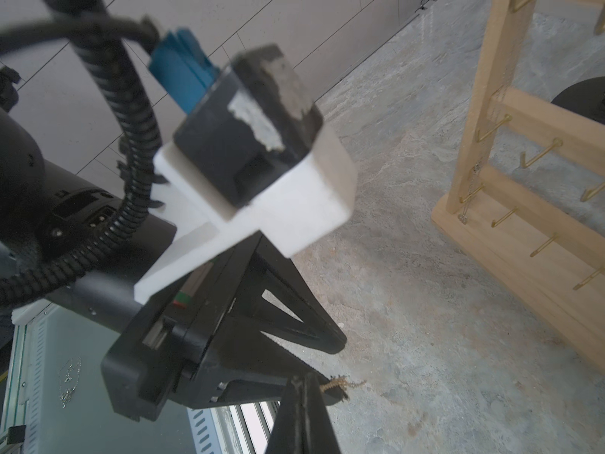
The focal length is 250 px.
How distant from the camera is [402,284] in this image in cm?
36.2

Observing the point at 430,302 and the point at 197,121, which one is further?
the point at 430,302

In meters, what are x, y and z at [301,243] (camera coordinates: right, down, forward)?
(0.000, 0.005, 0.081)

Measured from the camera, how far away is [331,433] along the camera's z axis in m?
0.064

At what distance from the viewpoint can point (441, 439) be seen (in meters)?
0.274

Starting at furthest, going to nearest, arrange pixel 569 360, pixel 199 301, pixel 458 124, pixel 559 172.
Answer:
pixel 458 124 > pixel 559 172 > pixel 569 360 > pixel 199 301

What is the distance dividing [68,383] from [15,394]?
7.48 inches

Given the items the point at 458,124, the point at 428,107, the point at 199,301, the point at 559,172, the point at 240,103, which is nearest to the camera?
the point at 240,103

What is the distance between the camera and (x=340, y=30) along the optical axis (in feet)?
2.031

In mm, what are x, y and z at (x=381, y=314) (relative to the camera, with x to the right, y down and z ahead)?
(111, 116, 354)

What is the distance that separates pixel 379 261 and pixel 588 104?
344 millimetres

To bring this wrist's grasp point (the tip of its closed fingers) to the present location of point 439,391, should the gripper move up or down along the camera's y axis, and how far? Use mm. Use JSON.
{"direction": "down", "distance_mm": 126}

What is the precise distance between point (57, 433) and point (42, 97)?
58.6cm

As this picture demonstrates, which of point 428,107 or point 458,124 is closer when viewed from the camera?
point 458,124

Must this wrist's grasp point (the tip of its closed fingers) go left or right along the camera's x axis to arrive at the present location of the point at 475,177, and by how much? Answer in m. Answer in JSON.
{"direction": "right", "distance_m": 0.188}

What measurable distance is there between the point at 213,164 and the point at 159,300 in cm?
6.6

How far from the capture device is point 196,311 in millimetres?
110

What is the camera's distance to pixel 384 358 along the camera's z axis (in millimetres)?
329

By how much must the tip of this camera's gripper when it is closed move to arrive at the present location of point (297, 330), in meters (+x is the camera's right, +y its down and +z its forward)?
(-0.003, 0.003, 0.057)

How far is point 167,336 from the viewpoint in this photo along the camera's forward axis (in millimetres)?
102

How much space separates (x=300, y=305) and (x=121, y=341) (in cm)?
8.4

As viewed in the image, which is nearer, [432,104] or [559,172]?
[559,172]

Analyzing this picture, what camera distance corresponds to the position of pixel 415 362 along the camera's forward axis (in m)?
0.315

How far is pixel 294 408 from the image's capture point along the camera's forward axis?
73 millimetres

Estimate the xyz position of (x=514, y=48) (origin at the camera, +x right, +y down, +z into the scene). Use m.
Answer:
(0.155, -0.121, 0.195)

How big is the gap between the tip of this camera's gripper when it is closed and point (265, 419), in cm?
32.9

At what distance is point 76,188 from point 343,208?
0.138 meters
